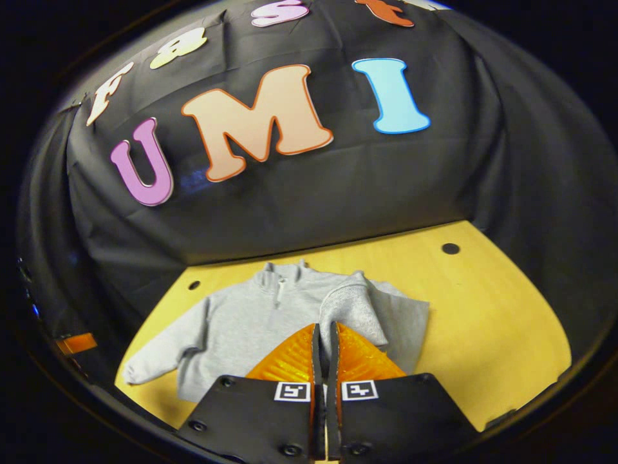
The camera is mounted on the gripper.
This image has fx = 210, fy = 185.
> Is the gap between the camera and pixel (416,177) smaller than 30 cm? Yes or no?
no
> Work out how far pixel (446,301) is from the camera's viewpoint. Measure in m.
0.333 m
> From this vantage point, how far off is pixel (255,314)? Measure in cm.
46.0 cm
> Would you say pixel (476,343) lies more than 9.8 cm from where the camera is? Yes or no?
yes
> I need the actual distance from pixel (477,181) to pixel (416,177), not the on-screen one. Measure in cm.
28.6 cm
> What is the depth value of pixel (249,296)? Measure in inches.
20.6 in
